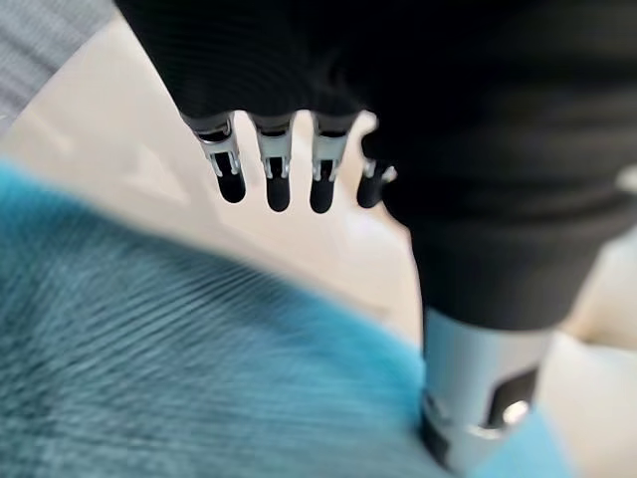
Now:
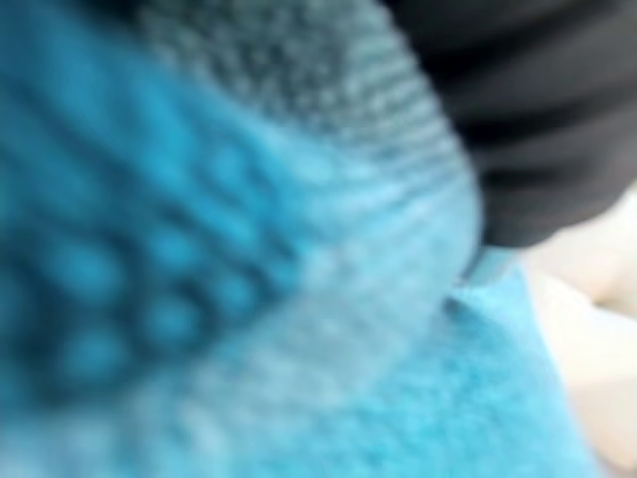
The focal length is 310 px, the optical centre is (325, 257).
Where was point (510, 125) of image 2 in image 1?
moved
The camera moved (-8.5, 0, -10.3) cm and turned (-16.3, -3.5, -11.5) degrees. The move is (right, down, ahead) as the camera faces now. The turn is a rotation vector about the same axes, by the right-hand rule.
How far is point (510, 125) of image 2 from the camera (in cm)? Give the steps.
Same point in image 1: it moved, so can't triangulate
Estimated depth ≈ 4.5 cm
